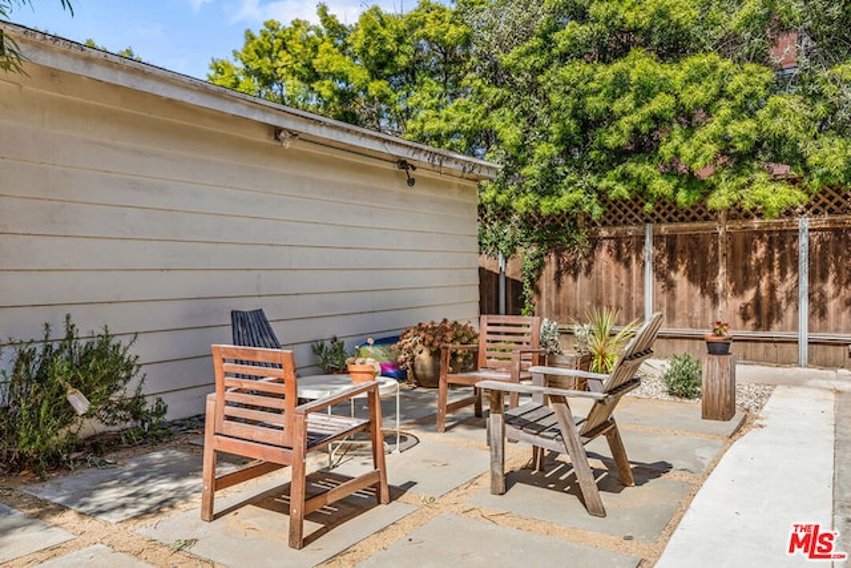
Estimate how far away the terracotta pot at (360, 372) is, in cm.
418.8
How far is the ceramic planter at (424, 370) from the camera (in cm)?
632.4
